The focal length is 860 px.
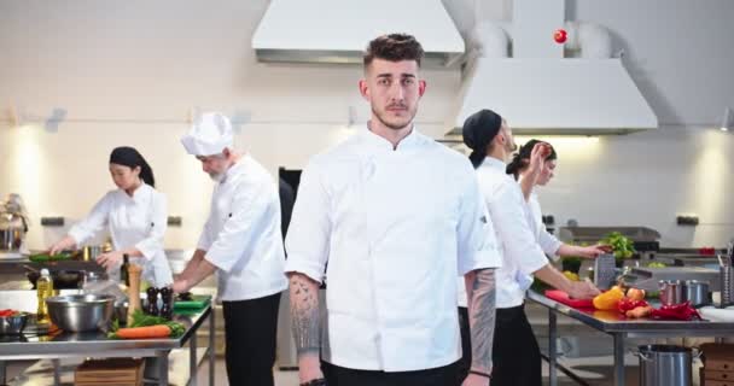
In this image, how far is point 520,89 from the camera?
20.0ft

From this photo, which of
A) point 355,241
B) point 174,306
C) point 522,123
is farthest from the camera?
point 522,123

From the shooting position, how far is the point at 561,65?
6172mm

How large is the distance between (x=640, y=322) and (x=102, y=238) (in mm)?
4482

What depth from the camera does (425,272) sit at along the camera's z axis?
1870 mm

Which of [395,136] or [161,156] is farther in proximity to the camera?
[161,156]

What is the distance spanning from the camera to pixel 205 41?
256 inches

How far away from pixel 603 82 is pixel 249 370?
12.4ft

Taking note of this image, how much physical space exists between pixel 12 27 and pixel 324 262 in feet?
17.4

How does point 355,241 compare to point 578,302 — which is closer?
point 355,241

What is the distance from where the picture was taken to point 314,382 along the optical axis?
1.86 meters

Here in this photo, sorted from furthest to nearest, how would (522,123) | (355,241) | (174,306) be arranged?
(522,123), (174,306), (355,241)

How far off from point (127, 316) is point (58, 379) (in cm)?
125

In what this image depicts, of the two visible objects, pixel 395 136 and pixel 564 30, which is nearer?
pixel 395 136

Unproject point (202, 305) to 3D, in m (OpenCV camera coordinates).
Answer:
(-0.66, 0.45, 3.44)

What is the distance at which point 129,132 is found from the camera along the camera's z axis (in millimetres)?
6461

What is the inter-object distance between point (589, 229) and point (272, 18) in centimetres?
287

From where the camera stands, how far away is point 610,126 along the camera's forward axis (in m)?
6.08

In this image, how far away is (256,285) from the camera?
11.3ft

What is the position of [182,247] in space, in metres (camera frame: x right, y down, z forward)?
(-1.39, 0.42, 6.49)

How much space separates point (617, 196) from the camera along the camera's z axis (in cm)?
680

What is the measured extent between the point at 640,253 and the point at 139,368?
12.4 ft

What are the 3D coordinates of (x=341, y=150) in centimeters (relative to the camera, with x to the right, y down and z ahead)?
(-6, -10, 197)
